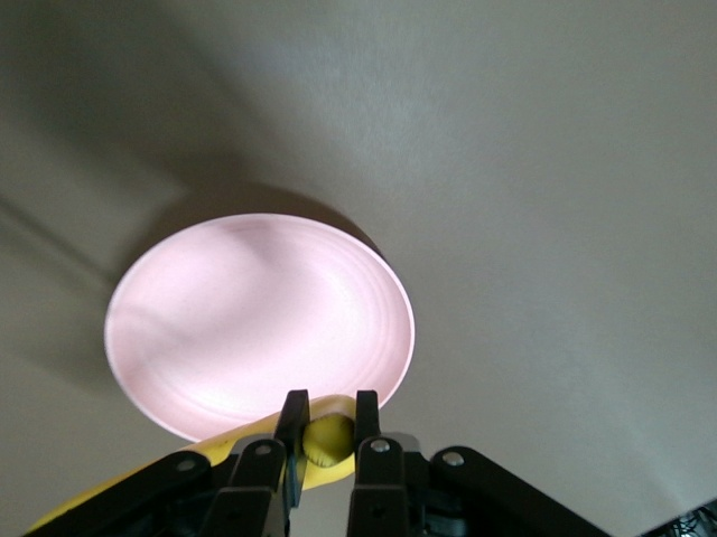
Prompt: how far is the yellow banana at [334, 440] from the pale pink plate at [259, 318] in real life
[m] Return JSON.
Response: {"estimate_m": 0.165}

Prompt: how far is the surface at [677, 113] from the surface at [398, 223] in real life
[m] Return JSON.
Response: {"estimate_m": 0.192}

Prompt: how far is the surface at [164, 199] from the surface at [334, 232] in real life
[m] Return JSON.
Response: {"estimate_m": 0.101}

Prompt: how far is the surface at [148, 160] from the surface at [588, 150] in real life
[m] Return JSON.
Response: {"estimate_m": 0.270}

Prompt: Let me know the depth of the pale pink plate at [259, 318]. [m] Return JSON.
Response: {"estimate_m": 0.292}

